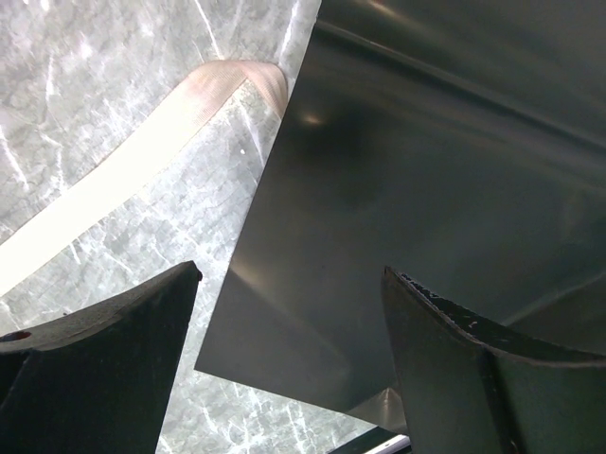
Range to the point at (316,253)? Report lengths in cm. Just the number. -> 25.1
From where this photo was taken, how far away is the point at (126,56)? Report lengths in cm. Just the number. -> 20.5
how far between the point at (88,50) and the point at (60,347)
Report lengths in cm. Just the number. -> 19.7
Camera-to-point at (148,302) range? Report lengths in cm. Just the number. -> 10.4
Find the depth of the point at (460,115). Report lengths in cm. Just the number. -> 22.2
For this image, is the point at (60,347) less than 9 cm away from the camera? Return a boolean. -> true
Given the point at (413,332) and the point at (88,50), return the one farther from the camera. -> point at (88,50)
